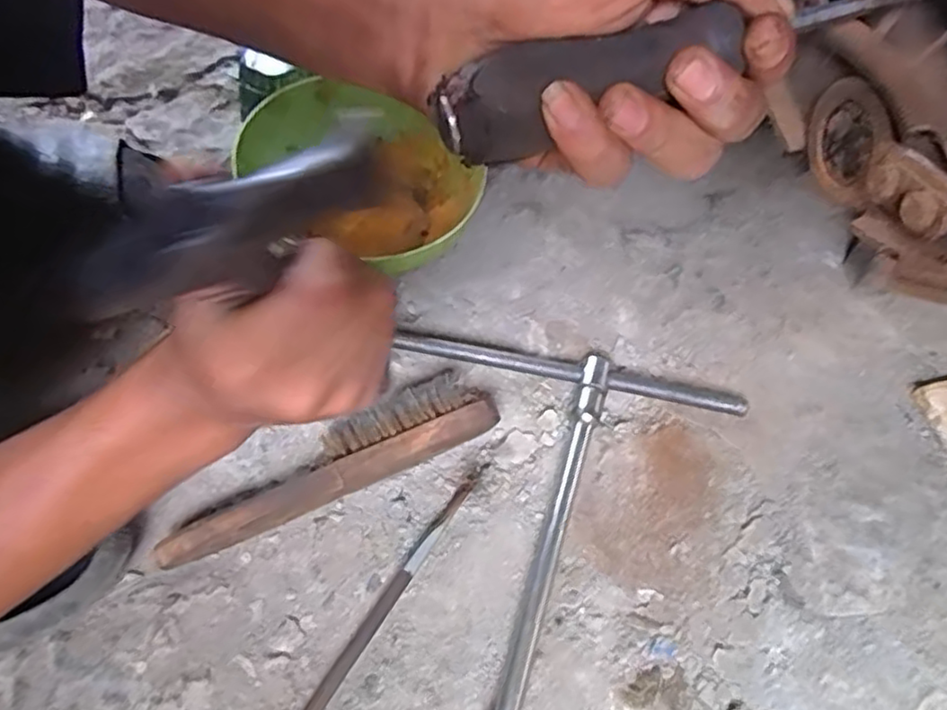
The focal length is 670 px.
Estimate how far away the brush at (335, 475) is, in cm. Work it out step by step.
Opposite edges: (150, 557), (491, 394)
Real size parallel to the image plane ≈ 26.3 cm
Size in pixels = √((491 - 150)² + (557 - 394)²) = 378 px
Depth = focal length × real size / size in pixels = 670 × 26.3 / 378 = 46.6 cm
